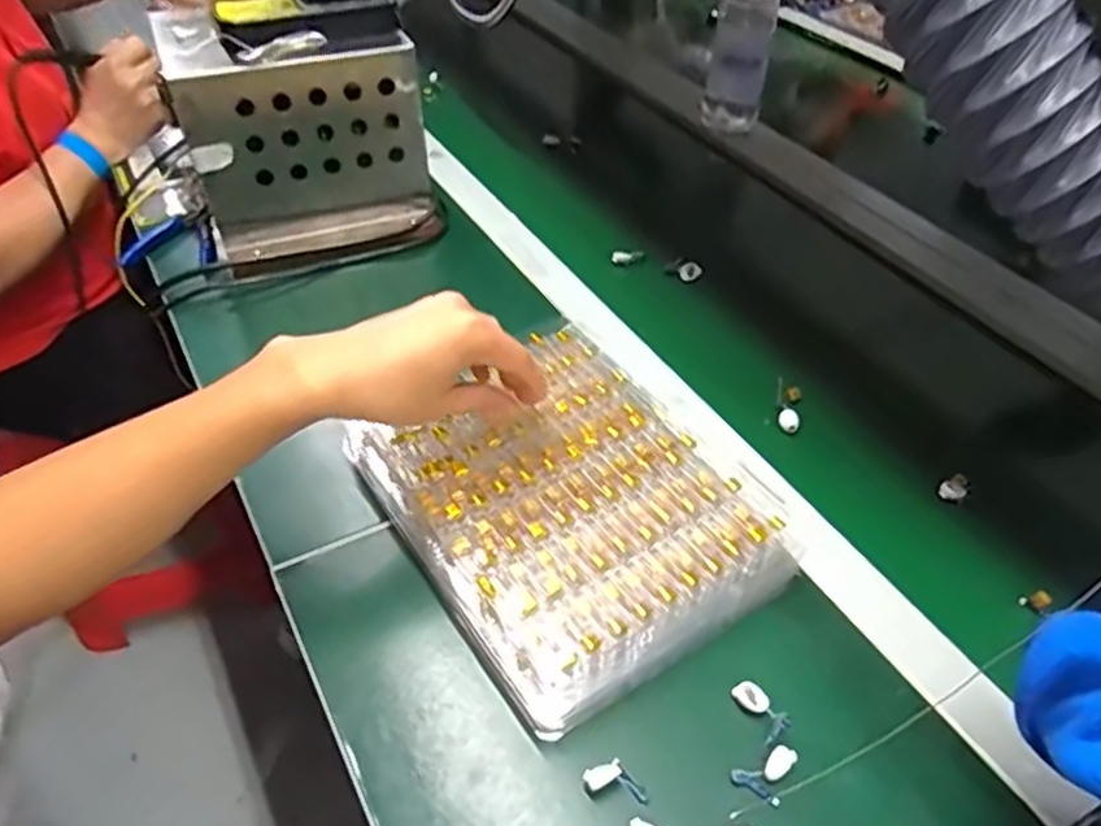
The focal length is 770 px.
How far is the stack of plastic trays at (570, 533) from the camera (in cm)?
50.1
